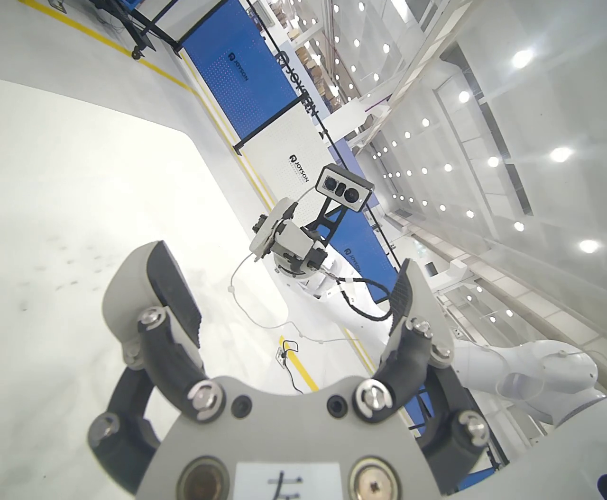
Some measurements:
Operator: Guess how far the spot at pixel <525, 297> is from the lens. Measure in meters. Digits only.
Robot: 5.804
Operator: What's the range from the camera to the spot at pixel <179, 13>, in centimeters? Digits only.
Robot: 224.6
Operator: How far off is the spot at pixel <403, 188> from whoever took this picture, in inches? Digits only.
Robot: 310.6
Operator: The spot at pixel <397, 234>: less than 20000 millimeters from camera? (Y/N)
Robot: Y.
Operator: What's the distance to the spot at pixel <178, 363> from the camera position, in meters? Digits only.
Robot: 0.064
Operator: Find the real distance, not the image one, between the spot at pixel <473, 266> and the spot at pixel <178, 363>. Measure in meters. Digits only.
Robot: 8.974
